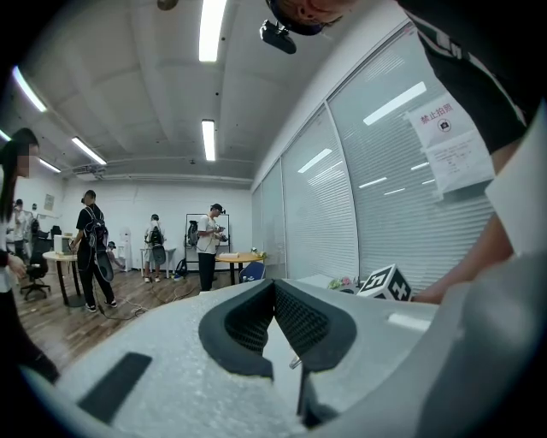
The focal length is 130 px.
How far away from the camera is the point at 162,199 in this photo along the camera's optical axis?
10.547 feet

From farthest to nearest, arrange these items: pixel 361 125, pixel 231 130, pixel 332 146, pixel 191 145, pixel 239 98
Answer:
pixel 191 145, pixel 231 130, pixel 239 98, pixel 332 146, pixel 361 125

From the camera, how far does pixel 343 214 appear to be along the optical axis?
92.5cm

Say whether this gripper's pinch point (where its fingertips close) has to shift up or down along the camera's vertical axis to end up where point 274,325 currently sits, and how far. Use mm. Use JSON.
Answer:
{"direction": "down", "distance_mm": 392}

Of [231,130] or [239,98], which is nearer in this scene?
[239,98]

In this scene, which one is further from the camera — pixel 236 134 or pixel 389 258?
pixel 236 134

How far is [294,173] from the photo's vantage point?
5.333 feet

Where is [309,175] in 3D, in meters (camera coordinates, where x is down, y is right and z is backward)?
(-0.451, 0.379, -1.330)

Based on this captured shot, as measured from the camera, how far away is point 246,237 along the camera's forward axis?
3.873m

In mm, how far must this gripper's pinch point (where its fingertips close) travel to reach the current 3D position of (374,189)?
884

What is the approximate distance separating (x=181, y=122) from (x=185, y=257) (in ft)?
11.486

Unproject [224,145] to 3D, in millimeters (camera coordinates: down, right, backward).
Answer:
(-2073, -1431, -3270)

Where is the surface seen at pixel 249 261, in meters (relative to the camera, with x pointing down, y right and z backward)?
(0.686, -0.399, -1.948)

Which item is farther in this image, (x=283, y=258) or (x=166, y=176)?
(x=166, y=176)

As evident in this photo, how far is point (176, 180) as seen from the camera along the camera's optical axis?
3.434 m

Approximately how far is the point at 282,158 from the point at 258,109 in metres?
1.441

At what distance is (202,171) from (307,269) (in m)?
4.130

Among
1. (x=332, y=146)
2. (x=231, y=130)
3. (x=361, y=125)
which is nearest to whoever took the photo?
(x=361, y=125)

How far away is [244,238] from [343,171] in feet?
11.203

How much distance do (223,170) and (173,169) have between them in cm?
166.3

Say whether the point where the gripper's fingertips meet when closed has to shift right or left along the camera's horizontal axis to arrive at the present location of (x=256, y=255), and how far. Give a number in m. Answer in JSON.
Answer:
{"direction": "left", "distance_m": 0.326}

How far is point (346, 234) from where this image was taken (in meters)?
0.890

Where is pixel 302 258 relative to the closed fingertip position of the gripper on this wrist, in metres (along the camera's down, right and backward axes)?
(0.412, 0.312, -1.295)

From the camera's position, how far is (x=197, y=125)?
247.5 centimetres

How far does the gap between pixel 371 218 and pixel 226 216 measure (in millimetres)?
3450

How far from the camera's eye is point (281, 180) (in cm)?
196.7

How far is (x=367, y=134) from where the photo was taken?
27.24 inches
